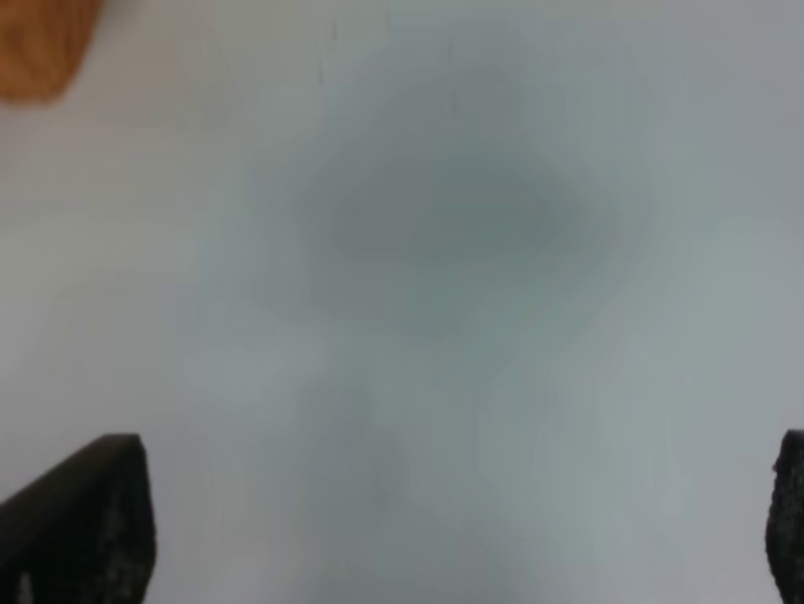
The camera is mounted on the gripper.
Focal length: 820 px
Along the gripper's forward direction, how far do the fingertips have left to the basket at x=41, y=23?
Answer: 32.1 centimeters
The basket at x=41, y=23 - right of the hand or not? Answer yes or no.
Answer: No
